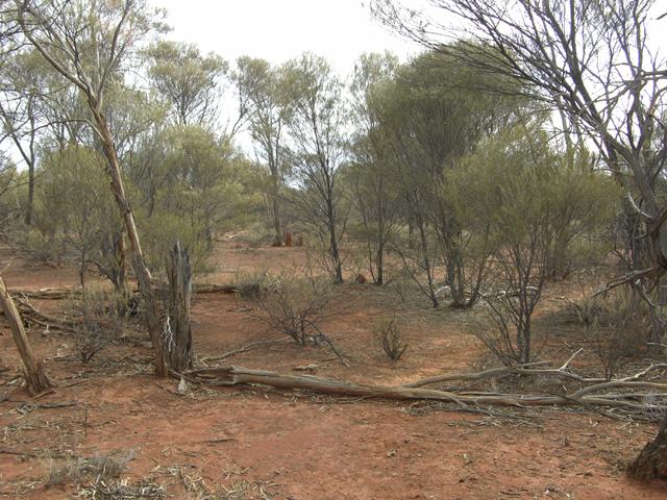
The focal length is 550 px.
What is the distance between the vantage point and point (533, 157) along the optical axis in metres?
6.84

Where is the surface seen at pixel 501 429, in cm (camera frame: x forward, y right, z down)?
(479, 148, 158)

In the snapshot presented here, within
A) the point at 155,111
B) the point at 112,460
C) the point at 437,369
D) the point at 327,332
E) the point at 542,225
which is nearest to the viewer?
the point at 112,460

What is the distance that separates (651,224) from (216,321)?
9.06 meters

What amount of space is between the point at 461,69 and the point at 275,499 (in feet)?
27.3

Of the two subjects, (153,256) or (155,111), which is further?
(155,111)

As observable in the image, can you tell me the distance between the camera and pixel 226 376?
6.43 m

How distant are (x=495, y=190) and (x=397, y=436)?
12.0ft

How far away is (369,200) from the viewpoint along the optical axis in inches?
609

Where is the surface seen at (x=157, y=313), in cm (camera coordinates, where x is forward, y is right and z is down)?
(656, -211, 76)

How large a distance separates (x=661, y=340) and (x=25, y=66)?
17290mm

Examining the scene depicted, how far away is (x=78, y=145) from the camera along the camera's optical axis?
1173cm

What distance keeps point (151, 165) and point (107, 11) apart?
7.96 m

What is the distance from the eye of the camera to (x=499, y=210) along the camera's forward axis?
6699 mm

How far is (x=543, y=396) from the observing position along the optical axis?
18.1ft

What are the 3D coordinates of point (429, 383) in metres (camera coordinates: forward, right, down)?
(6.15, 1.09, 1.51)

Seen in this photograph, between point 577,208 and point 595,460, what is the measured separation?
10.3ft

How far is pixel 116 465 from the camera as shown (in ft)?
12.6

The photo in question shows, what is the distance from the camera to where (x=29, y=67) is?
15.8 m

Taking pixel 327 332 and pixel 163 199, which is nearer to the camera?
pixel 327 332

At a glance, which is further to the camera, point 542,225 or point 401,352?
point 401,352

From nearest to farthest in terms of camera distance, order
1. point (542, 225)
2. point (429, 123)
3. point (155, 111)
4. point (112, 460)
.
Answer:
point (112, 460) < point (542, 225) < point (429, 123) < point (155, 111)

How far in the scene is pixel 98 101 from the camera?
6.17 metres
